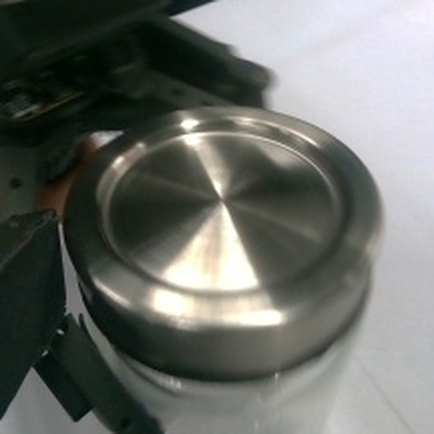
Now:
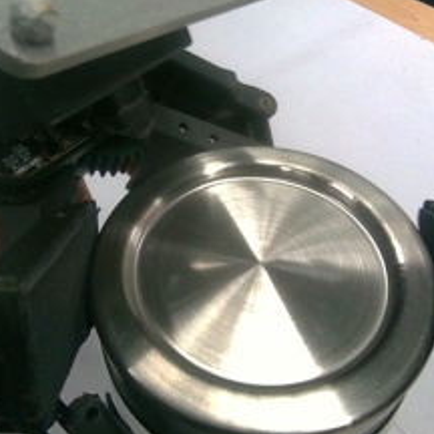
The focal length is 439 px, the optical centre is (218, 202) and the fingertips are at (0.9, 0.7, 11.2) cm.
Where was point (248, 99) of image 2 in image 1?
[241, 72]
